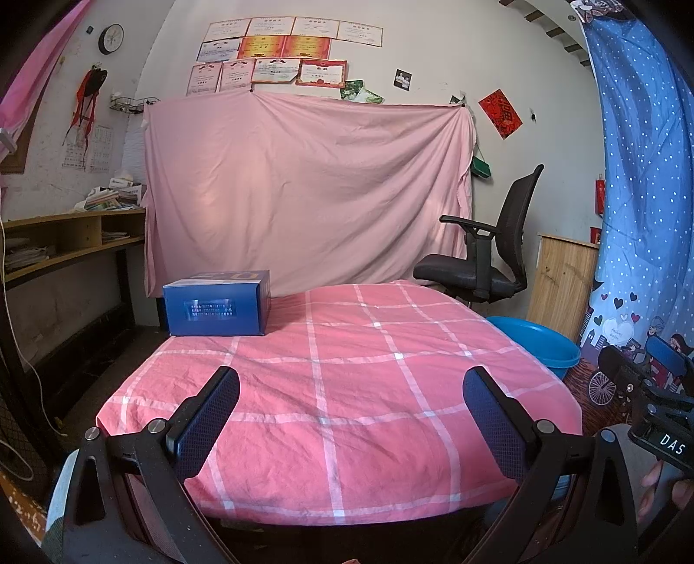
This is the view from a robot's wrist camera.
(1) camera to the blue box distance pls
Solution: about 12.6 in
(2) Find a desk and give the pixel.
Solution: 391,417
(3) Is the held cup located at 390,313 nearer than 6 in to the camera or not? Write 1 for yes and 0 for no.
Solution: The camera can't see the held cup from here.
